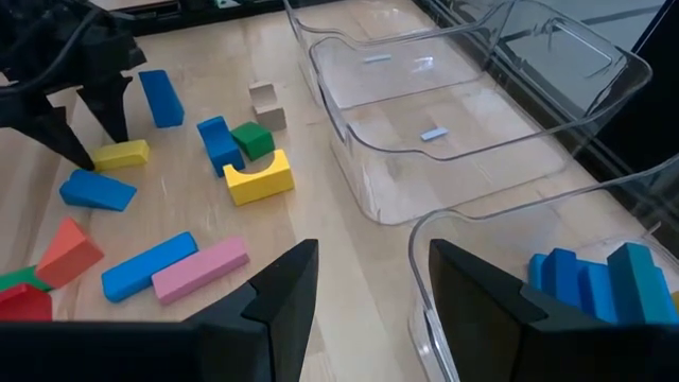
**Question:** Suppose the photo fades out column by column, beginning on the left. Is the pink block at (208, 264) gone before the middle of the picture?
**Answer:** yes

**Question:** Suppose a toy car drives from the pink block at (208, 264) straight to the photo's right side. Does it have to cross the middle of the photo?
**Answer:** yes

